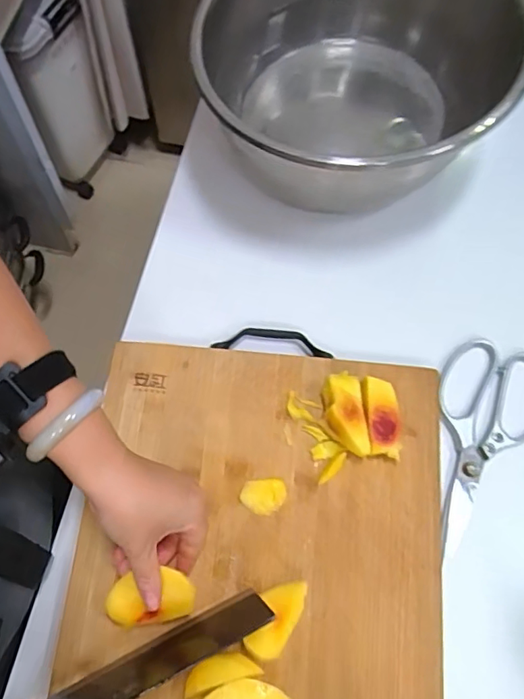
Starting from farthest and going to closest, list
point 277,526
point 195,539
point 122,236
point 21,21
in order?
point 122,236, point 21,21, point 277,526, point 195,539

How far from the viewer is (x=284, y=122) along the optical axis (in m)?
0.625

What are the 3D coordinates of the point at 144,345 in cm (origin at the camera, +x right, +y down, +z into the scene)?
(-11.4, -0.1, 47.7)

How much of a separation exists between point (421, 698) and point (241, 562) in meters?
0.160

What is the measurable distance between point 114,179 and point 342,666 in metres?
1.607

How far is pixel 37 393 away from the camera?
0.985 feet

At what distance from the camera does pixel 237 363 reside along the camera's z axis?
0.475 m

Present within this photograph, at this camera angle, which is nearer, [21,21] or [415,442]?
[415,442]

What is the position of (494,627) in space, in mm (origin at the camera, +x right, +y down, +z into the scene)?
(184, 228, 426)

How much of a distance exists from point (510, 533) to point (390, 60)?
0.485 meters

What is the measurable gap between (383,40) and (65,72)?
3.649 feet

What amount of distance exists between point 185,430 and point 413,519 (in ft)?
0.664

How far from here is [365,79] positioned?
61.9 cm

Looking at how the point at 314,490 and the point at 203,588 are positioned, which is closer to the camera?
the point at 203,588

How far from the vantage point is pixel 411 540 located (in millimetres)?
421

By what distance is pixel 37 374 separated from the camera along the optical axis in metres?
0.304

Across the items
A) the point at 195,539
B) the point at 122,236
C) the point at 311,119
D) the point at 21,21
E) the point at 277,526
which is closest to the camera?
the point at 195,539

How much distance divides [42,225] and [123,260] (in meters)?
0.288

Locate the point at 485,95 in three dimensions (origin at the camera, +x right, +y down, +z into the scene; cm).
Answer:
(20.6, -23.8, 57.3)

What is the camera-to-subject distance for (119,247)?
1.660 metres

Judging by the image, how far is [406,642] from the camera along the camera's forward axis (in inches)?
15.31

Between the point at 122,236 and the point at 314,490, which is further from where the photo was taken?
the point at 122,236

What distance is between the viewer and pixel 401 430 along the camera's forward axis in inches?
17.79
